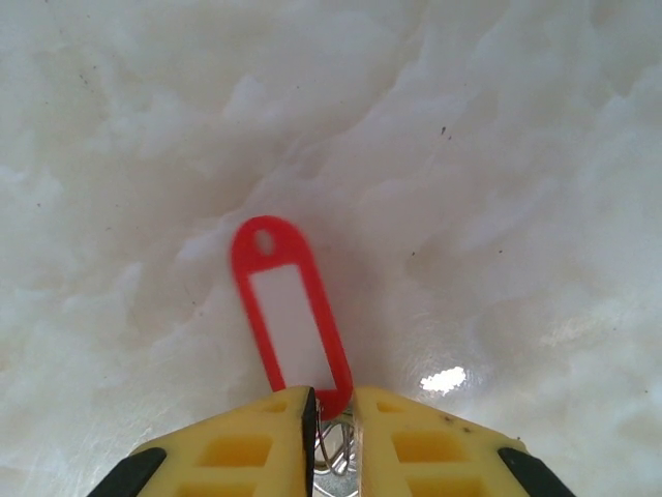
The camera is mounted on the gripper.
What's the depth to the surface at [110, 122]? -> That's 91 mm.
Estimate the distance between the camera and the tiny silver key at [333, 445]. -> That's 104 mm.
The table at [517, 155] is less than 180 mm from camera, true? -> Yes
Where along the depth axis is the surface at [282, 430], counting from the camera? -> Its depth is about 70 mm.
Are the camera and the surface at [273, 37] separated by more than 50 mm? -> Yes
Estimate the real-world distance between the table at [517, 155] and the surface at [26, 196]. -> Around 116 mm.
